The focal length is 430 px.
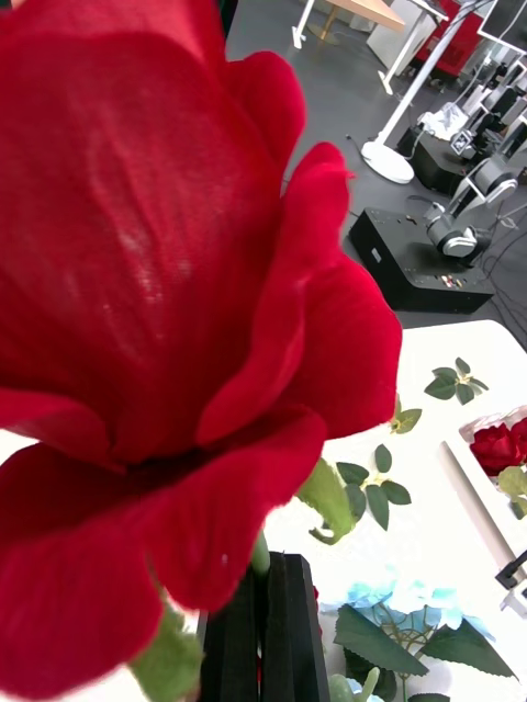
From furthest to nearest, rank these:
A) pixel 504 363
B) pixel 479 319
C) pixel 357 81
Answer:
pixel 357 81
pixel 479 319
pixel 504 363

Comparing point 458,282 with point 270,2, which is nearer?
point 458,282

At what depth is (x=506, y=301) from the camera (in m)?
2.690

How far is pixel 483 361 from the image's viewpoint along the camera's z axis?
87.5 centimetres

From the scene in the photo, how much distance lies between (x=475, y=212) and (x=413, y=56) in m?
3.748

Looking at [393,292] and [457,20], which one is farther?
[457,20]

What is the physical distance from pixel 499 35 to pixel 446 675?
10.402ft

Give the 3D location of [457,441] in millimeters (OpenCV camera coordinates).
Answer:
(299, 138, 653)

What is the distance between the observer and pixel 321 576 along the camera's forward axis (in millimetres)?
482

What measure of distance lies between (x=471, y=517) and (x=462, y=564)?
0.077 metres

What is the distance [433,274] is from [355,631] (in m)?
2.055

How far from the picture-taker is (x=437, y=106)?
4845 millimetres

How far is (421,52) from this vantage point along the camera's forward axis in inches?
196.11

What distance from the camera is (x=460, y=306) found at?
2313mm

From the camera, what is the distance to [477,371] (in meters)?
0.846

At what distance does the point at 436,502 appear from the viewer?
61.0 cm

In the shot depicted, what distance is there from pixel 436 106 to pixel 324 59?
1.458 meters

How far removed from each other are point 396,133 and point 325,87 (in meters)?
0.763

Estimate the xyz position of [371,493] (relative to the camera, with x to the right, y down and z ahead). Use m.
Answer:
(0.147, 0.189, 0.571)

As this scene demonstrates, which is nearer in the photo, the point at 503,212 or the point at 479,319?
the point at 479,319

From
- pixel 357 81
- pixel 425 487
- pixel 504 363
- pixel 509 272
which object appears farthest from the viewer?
pixel 357 81

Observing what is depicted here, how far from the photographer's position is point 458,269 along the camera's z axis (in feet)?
7.698

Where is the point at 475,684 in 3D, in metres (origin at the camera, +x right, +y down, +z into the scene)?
(0.241, 0.376, 0.479)
